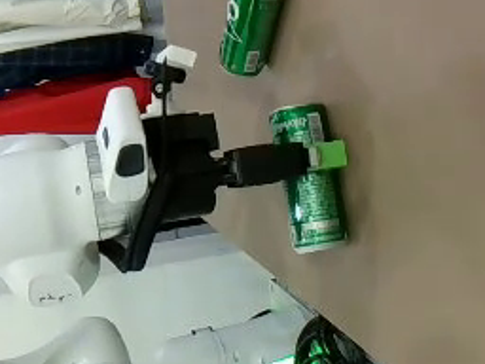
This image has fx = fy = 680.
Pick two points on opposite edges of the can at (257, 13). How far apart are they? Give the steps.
Actual size ≈ 4.9 cm
Endpoints: (228, 8), (277, 17)
Apparent size = √((277 − 228)² + (17 − 8)²) = 50 px
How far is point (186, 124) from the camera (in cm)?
57.5
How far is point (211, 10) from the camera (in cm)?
85.1
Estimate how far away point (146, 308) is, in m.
2.218
